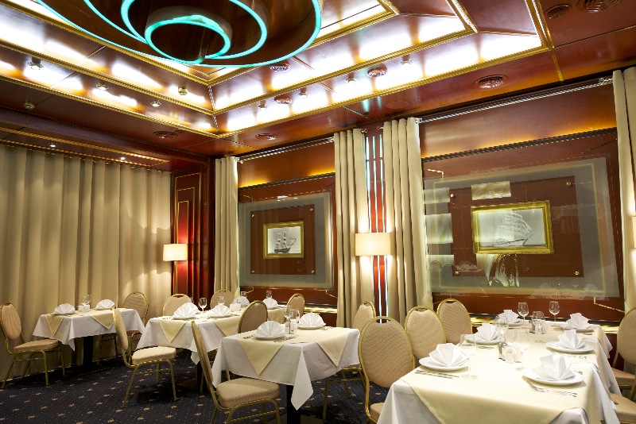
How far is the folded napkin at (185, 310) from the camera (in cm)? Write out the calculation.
Edge pixels: (172, 315), (198, 309)
True size ≈ 29.1 cm
Size in the image = √((198 - 172)² + (315 - 309)²) = 27 px
Focal length ≈ 420 px
Distance from the camera = focal length · true size / size in the image = 420 · 29.1 / 27 = 452.7 cm
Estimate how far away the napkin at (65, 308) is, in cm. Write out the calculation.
Edge pixels: (53, 310), (75, 310)
True size ≈ 27.0 cm
Size in the image = 75 - 53 = 22 px
Distance from the camera = focal length · true size / size in the image = 420 · 27.0 / 22 = 515.5 cm
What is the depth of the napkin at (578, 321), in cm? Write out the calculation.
Edge pixels: (566, 321), (588, 321)
True size ≈ 17.8 cm
Size in the image = 588 - 566 = 22 px
Distance from the camera = focal length · true size / size in the image = 420 · 17.8 / 22 = 339.8 cm
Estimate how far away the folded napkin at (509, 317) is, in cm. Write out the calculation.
Edge pixels: (503, 310), (519, 322)
True size ≈ 17.9 cm
Size in the image = √((519 - 503)² + (322 - 310)²) = 20 px
Distance from the camera = focal length · true size / size in the image = 420 · 17.9 / 20 = 375.9 cm
